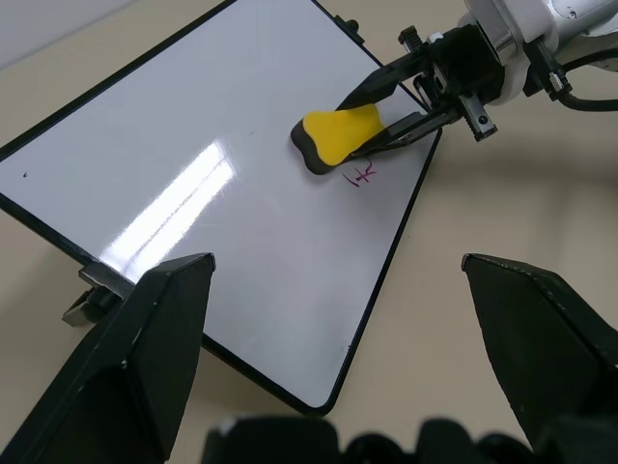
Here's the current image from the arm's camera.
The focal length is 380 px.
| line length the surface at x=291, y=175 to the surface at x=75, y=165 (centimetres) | 11.8 |
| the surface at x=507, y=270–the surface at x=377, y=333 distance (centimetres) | 15.7 |
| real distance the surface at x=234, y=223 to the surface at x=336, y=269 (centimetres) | 6.9 |
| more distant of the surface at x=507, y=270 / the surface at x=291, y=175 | surface at x=291, y=175 |
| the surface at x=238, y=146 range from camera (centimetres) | 22.9 |
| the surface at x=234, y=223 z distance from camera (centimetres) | 21.0 |
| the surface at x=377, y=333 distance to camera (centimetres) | 23.2 |
